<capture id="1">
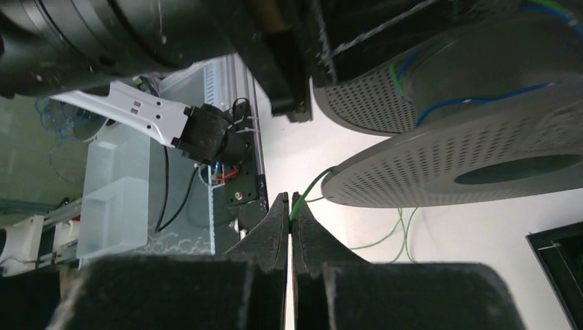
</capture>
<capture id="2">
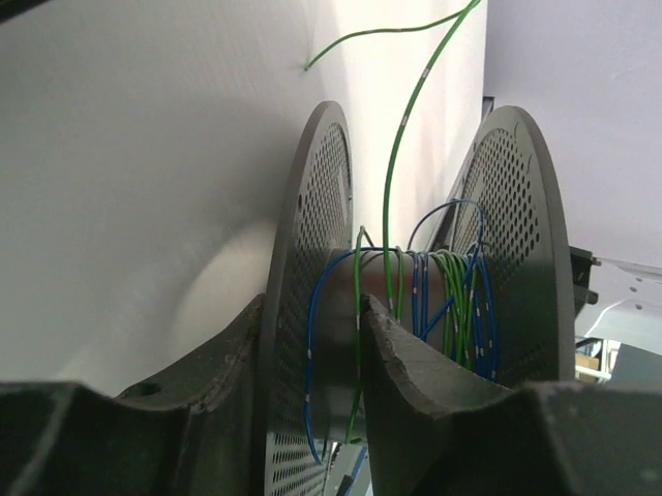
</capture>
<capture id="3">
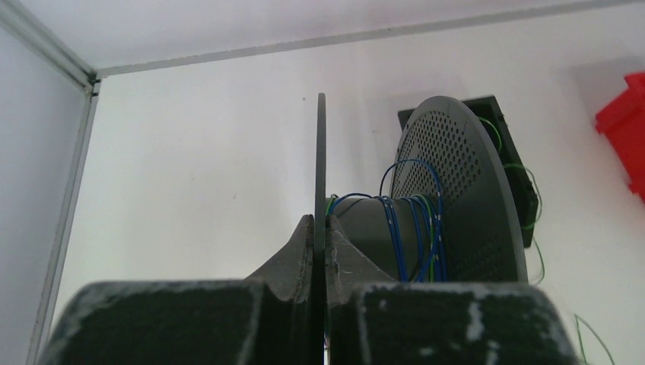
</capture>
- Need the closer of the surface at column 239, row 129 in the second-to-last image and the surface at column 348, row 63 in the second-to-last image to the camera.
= surface at column 239, row 129 in the second-to-last image
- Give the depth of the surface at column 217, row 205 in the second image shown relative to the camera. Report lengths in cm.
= 16.5
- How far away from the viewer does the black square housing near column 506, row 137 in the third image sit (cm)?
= 37.6
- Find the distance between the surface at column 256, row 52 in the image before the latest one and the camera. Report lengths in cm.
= 16.7
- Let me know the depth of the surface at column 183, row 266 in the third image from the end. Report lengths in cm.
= 3.3
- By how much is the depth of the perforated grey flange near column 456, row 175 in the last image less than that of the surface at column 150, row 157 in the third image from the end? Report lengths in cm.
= 55.1
